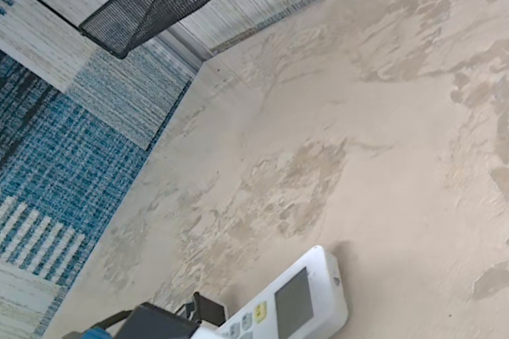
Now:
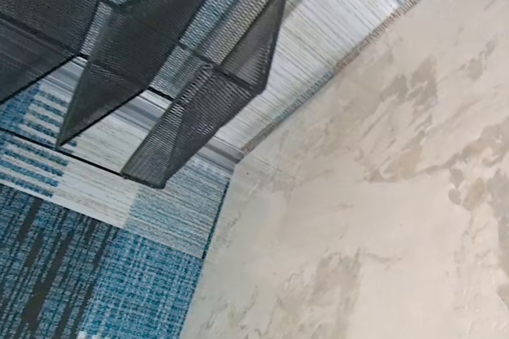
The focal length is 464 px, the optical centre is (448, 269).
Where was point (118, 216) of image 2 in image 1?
[61, 79]
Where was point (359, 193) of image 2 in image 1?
[352, 91]
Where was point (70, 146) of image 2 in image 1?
out of view
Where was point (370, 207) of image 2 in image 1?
[363, 103]
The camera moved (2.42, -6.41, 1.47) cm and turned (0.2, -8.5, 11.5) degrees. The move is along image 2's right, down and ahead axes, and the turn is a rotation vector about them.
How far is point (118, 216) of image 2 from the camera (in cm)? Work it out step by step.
In image 1: (61, 79)
Lens distortion: small, but non-square pixels can throw off triangulation
Depth ≈ 66.2 cm
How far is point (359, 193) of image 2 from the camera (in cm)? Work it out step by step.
In image 1: (352, 91)
Lens distortion: small, but non-square pixels can throw off triangulation
Depth ≈ 36.9 cm
